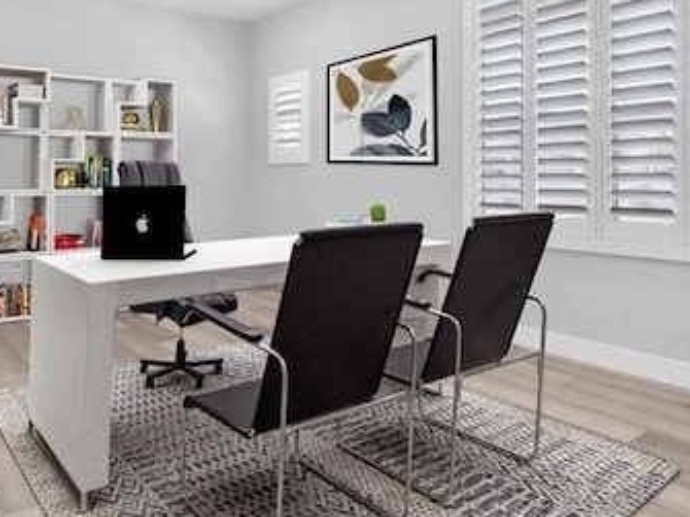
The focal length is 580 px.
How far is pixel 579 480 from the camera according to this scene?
2.32 metres

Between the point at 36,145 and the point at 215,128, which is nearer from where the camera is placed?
the point at 36,145

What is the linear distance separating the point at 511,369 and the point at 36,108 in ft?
13.1

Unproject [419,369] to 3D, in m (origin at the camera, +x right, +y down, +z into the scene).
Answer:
(0.23, 0.37, 2.13)

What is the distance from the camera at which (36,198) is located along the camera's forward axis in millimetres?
4392

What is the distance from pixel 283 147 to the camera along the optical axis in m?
5.51

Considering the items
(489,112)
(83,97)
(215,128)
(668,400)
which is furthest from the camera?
(215,128)

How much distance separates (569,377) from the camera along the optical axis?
11.2ft

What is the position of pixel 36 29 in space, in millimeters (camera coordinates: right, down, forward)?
(-2576, -1903, 4308)

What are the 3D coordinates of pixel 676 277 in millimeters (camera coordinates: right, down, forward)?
(1630, 62, 3277)

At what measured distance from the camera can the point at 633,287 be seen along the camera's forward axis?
3.44 m

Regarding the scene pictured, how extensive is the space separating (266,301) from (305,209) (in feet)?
3.11

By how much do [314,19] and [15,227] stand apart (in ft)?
10.3

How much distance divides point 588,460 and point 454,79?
2530 mm

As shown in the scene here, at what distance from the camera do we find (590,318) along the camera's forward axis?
143 inches

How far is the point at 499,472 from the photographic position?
2.34 meters

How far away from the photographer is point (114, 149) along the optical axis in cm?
463

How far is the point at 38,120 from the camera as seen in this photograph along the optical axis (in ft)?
14.2

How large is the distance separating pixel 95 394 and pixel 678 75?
304 centimetres

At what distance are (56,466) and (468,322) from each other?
158cm

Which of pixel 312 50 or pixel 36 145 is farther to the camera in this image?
pixel 312 50

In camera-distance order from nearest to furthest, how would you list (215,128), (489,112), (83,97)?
(489,112) → (83,97) → (215,128)

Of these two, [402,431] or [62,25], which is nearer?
[402,431]
